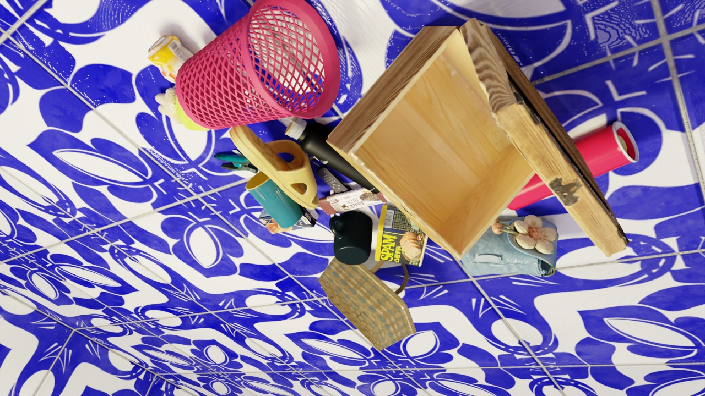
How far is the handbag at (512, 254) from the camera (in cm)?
100.3
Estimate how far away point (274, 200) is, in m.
1.038
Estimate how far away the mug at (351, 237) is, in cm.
111.8
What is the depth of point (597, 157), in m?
0.817
